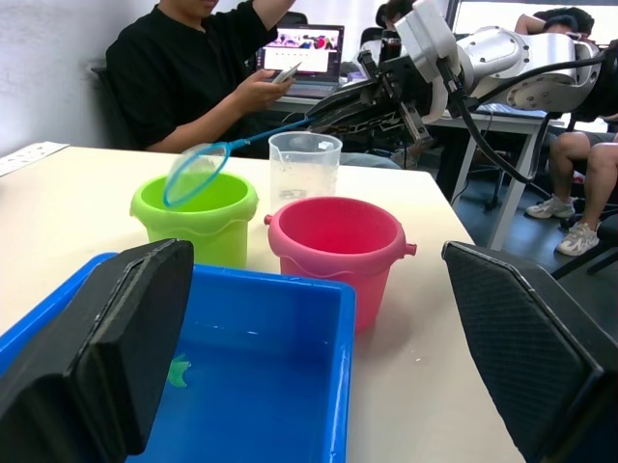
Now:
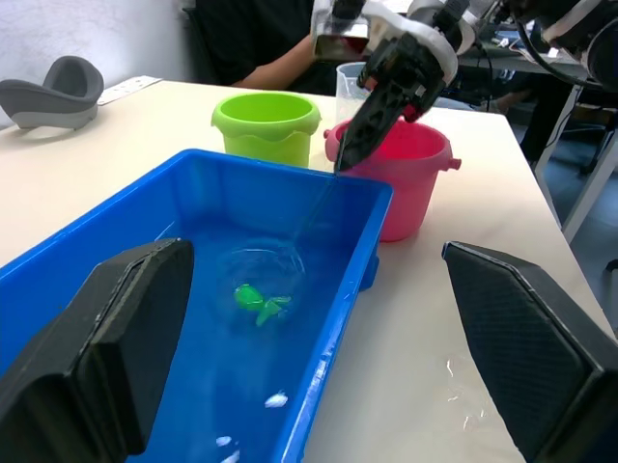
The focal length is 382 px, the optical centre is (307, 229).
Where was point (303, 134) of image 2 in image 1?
[241, 221]
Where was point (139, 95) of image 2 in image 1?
[41, 166]
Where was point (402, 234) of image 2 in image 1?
[360, 328]
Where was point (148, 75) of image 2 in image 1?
[52, 141]
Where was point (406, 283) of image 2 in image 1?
[373, 386]
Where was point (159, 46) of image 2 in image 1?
[65, 109]
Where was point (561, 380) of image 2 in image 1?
on the gripper
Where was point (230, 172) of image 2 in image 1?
hidden
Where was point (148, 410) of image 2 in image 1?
on the gripper
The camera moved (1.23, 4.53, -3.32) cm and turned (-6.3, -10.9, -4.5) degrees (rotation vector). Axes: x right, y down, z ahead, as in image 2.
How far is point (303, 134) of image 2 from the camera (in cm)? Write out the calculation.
Same point in image 1: (241, 221)
Lens distortion: small
Without the rotation = (241, 221) rotated by (6.3, 10.9, 4.5) degrees = (317, 177)
Parallax in y = 177 - 134 = 43 px
Pixels from centre = 177 - 229 = -52 px
Depth = (focal length · move down - pixels from centre · move ahead) / parallax = (382 · 4.53 - (-52) · (-3.32)) / 43 = (1730.46 - 172.64) / 43 = 1557.82 / 43 = 36.2 cm
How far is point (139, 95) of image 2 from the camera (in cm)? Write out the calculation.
Same point in image 1: (41, 166)
Lens distortion: small
Without the rotation = (41, 166) rotated by (6.3, 10.9, 4.5) degrees = (139, 114)
Parallax in y = 114 - 95 = 19 px
Pixels from centre = 114 - 229 = -115 px
Depth = (focal length · move down - pixels from centre · move ahead) / parallax = (382 · 4.53 - (-115) · (-3.32)) / 19 = (1730.46 - 381.8) / 19 = 1348.66 / 19 = 71.0 cm
